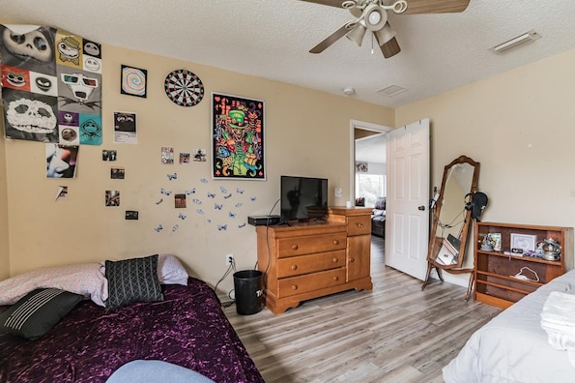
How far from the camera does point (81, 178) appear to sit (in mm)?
2215

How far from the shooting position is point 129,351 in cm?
124

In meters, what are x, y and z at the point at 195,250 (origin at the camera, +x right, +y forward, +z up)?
(-0.95, 2.63, -0.62)

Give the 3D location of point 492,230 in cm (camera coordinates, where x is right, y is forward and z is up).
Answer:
(238, 282, -46)

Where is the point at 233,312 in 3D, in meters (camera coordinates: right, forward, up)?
(-0.54, 2.52, -1.22)

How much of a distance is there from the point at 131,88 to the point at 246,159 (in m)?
1.25

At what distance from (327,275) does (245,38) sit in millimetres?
2443

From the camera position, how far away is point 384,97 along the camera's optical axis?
356 cm

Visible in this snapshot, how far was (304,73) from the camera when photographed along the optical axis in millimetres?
2842

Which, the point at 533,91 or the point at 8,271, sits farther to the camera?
the point at 533,91

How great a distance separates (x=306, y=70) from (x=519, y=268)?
3.15 metres

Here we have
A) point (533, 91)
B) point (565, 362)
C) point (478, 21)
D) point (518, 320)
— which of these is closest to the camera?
point (565, 362)

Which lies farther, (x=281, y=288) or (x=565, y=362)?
(x=281, y=288)

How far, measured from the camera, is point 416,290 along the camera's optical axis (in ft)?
9.92

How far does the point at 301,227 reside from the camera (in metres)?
2.56

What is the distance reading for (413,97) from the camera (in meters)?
3.56

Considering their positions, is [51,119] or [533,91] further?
[533,91]

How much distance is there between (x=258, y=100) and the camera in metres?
2.93

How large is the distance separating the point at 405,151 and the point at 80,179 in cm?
385

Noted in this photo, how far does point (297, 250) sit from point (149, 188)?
1.57 metres

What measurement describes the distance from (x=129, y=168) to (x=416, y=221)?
137 inches

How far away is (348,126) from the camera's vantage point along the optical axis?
3.58 metres

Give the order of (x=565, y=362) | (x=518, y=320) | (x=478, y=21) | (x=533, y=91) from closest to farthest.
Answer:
(x=565, y=362)
(x=518, y=320)
(x=478, y=21)
(x=533, y=91)
